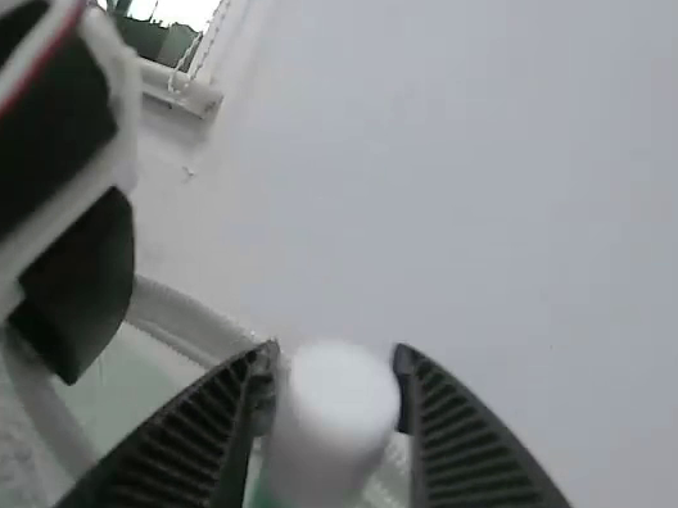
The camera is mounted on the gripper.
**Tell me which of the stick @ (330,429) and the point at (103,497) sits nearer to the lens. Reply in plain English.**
Between the stick @ (330,429) and the point at (103,497), the one that comes first in depth is the point at (103,497).

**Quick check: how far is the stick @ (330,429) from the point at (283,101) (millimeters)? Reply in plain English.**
The stick @ (330,429) and the point at (283,101) sit about 435 millimetres from each other.

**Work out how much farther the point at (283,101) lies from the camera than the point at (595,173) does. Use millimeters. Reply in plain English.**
How much farther the point at (283,101) is than the point at (595,173) from the camera: 124 millimetres.

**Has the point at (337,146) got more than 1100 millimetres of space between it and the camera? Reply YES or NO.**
NO

